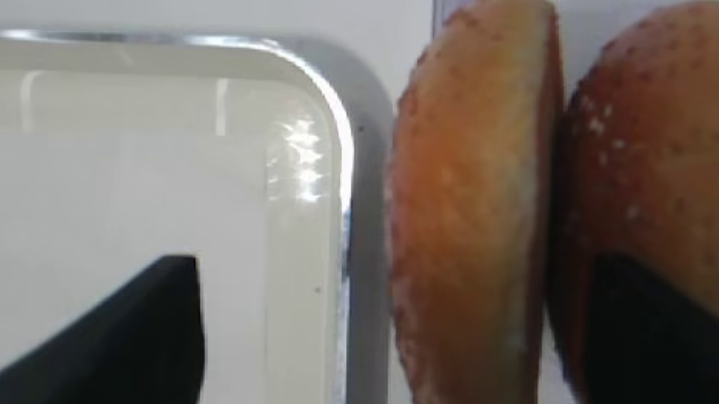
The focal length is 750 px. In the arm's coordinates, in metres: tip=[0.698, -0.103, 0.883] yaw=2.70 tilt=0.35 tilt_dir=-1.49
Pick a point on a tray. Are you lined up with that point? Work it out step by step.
Tray: at (131, 204)
Where the gripper would land: (394, 303)
Offset right in the picture ~ -0.095 m
Offset up in the picture ~ 0.000 m
Picture right, in the arm's axes = (cos(yaw), sin(yaw)) = (cos(2.70), sin(2.70)) = (-0.904, 0.427)
Picture up, in the arm's axes = (-sin(yaw), cos(yaw)) = (-0.427, -0.904)
Move = offset right * picture right + offset up * picture up = -0.095 * (-0.904, 0.427) + 0.000 * (-0.427, -0.904) = (0.086, -0.041) m
Target = tip + move = (0.698, -0.103) + (0.086, -0.041) = (0.784, -0.144) m
Length of the move = sqrt(0.086**2 + (-0.041)**2) = 0.095 m
Lined up (within 0.02 m)? 0.095 >= 0.02, so no
